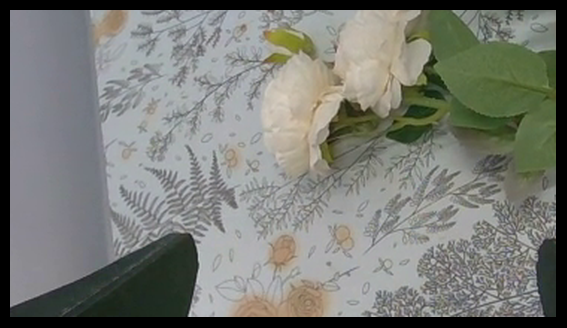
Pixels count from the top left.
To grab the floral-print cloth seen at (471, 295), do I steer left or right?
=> right
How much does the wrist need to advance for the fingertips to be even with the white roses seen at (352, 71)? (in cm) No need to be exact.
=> 17 cm
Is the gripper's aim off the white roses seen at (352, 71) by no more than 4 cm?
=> no
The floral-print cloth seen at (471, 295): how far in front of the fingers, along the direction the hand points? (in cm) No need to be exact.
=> 8 cm
